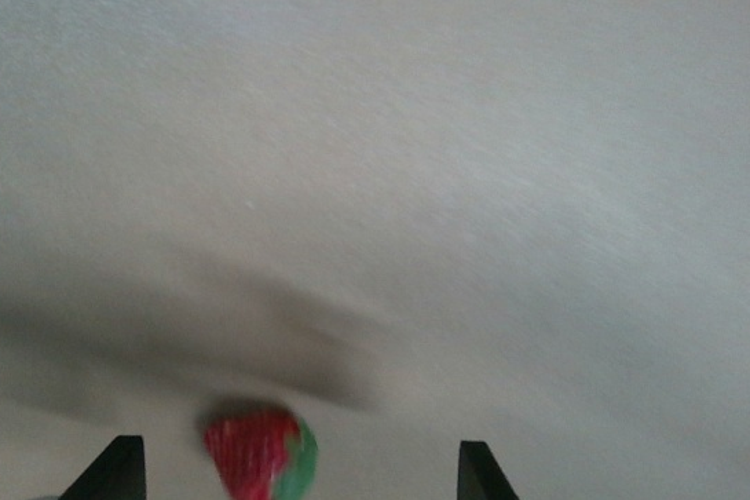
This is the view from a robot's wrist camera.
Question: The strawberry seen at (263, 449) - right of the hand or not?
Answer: No

